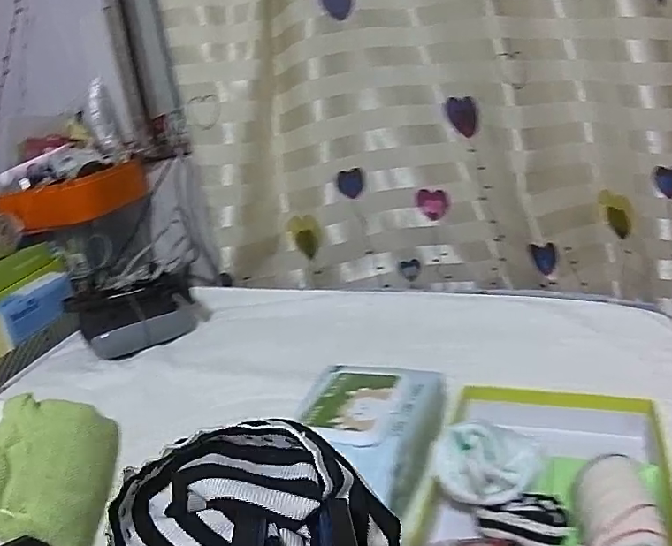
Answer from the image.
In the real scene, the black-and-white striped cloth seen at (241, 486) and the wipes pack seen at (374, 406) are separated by 24 centimeters, point to point.
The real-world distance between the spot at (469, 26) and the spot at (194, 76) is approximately 39 centimeters.
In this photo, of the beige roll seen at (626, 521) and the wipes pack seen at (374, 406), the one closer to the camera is the beige roll.
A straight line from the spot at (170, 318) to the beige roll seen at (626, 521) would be 54 centimeters long.
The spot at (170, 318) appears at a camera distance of 64 centimeters.
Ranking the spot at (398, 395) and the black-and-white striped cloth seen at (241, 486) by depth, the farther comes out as the spot at (398, 395).
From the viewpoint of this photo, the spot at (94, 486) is 16 centimeters away.
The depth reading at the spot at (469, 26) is 67 centimeters.
